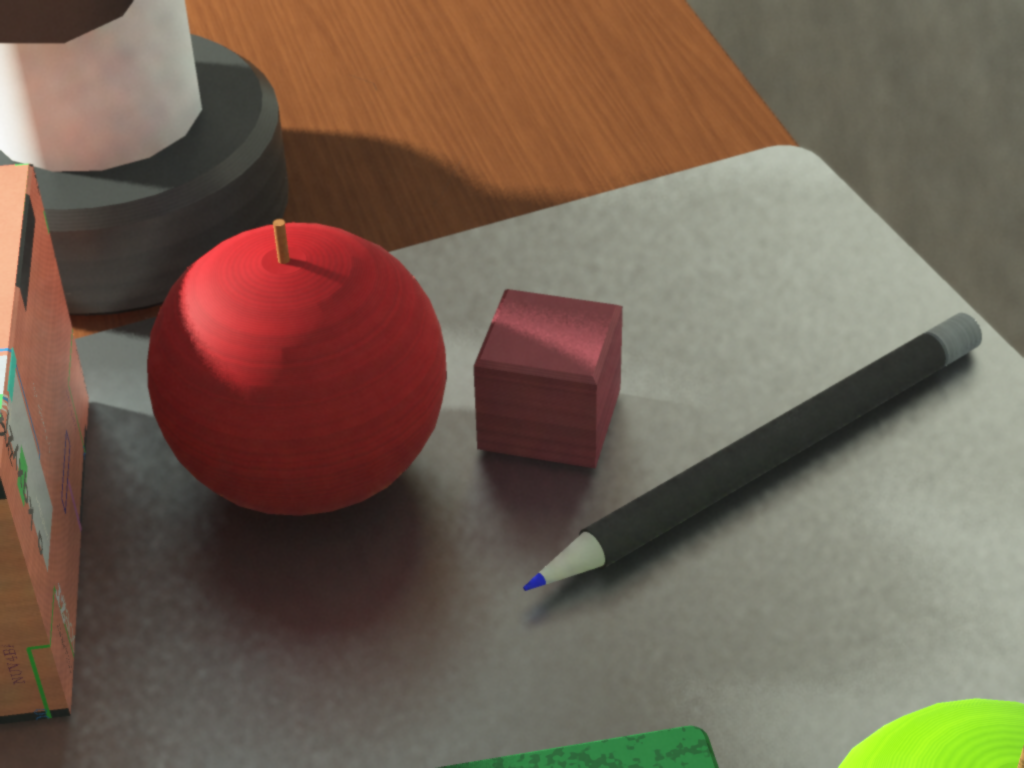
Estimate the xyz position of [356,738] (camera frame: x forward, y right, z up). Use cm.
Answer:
(37.1, -3.2, -7.3)

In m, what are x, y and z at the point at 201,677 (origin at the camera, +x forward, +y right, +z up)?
(0.384, -0.067, -0.063)

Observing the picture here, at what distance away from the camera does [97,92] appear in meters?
0.455

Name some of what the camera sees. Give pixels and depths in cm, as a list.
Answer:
- pen [761,450]: 42.0 cm

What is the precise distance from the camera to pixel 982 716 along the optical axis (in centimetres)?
30.1

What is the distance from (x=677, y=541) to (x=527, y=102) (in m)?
0.192

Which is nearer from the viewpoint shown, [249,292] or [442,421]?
[249,292]

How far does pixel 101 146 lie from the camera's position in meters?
0.465

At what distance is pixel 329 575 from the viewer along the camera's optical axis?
15.95 inches

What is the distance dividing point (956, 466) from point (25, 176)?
0.742 ft

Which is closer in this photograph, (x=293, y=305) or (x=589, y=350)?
(x=293, y=305)

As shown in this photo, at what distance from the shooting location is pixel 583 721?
373mm

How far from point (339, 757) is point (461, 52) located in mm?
279

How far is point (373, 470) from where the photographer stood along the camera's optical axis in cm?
39.3

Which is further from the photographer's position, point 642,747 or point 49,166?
point 49,166

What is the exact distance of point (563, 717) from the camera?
37.4cm

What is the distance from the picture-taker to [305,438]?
0.381 m

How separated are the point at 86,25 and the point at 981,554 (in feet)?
0.797
